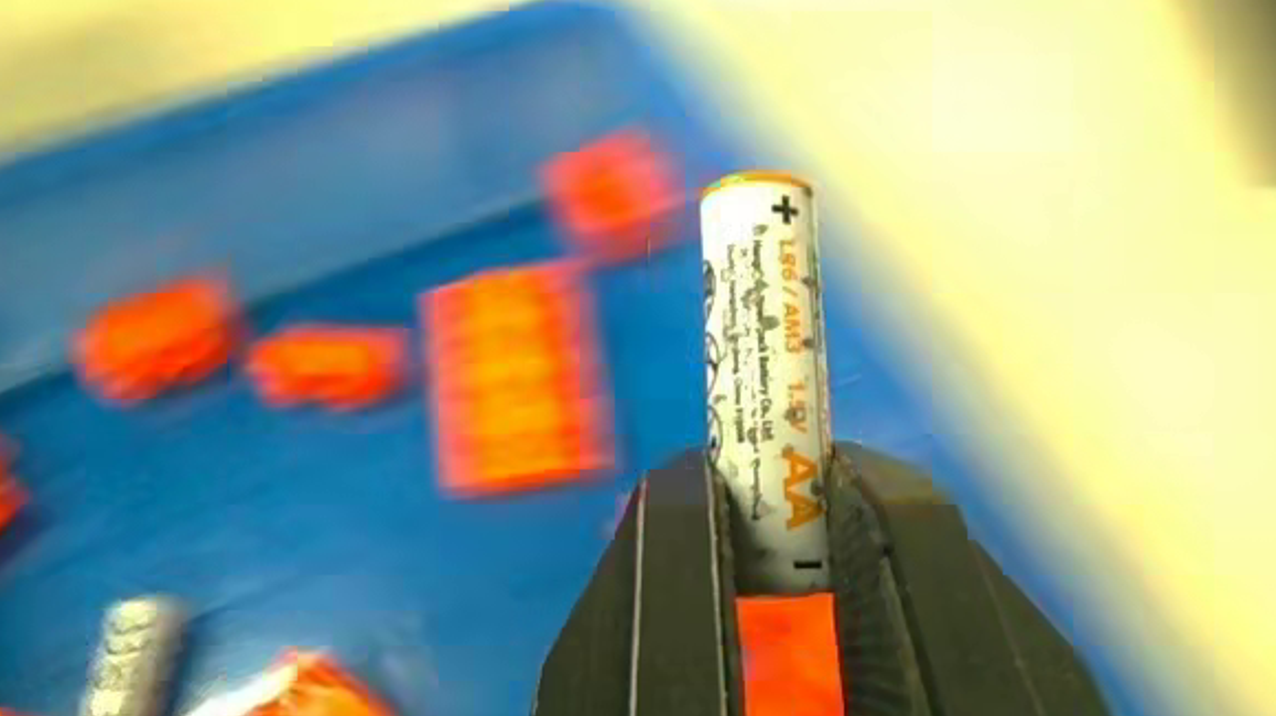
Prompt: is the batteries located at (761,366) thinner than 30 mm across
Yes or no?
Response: yes

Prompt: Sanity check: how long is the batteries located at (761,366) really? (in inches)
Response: about 1.8 in

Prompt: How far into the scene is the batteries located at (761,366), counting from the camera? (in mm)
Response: about 94 mm

